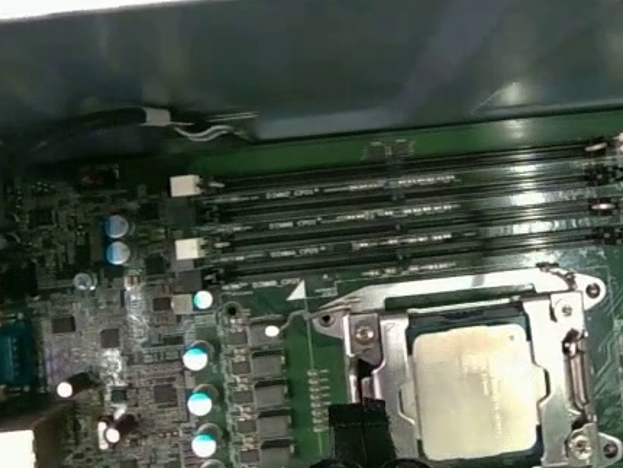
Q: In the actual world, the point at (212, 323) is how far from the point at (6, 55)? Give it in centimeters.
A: 12.1 cm
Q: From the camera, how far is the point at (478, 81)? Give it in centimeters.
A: 14.9 cm
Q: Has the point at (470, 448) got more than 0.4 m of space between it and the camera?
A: no
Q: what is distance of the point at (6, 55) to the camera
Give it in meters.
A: 0.098 m
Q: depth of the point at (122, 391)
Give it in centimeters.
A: 20.1 cm
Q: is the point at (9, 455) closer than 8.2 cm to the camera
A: no
